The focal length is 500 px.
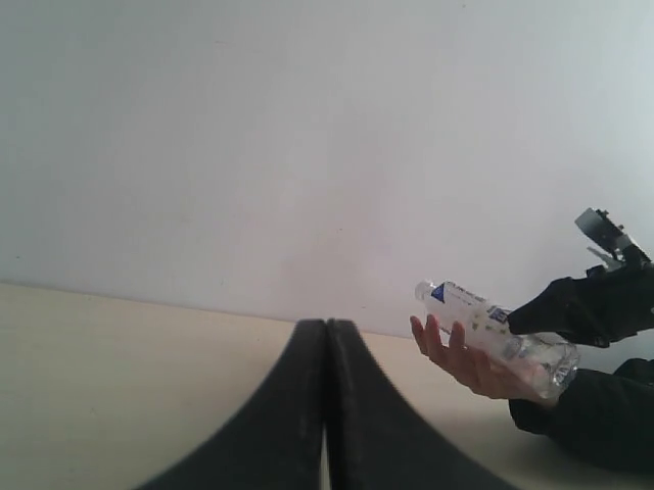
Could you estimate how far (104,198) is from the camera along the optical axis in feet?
2.063

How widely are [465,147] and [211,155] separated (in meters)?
0.407

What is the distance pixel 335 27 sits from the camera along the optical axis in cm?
67.2

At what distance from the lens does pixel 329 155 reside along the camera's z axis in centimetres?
72.5

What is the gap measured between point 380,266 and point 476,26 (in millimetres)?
396

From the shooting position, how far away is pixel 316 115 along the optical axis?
2.293 feet

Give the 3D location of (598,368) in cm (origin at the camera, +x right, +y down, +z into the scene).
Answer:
(62.1, 33.3, 115.6)

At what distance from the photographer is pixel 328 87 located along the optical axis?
69.3 centimetres

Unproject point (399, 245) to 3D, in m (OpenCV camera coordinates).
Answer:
(0.121, 0.039, 0.823)

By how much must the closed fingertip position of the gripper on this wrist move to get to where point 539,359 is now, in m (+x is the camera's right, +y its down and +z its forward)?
(0.187, 0.090, 0.327)

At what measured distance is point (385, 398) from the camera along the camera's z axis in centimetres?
8.3

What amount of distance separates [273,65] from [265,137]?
0.305 feet

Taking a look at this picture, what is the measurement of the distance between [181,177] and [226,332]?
0.217 metres

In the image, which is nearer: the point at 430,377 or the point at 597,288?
the point at 597,288

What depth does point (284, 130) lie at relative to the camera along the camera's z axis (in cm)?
68.7

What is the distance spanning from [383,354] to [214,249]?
1.026 ft

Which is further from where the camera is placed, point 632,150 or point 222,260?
point 632,150

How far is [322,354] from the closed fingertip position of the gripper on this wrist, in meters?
0.023

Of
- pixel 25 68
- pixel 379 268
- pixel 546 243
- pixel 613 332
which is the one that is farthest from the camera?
pixel 546 243

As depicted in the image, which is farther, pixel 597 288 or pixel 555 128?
pixel 555 128

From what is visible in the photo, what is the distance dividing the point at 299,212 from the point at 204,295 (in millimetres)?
181

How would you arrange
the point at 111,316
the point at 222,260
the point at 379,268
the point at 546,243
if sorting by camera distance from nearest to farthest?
the point at 111,316 < the point at 222,260 < the point at 379,268 < the point at 546,243

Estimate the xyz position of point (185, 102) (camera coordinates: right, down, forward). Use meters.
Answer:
(-0.173, -0.148, 0.628)

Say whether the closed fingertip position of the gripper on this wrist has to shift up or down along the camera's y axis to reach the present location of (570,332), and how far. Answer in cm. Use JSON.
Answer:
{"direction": "down", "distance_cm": 6.1}

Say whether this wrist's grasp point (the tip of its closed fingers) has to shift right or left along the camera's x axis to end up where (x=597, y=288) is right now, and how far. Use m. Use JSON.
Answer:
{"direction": "right", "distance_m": 0.223}

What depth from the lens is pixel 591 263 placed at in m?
1.019

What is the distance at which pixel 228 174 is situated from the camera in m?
0.677
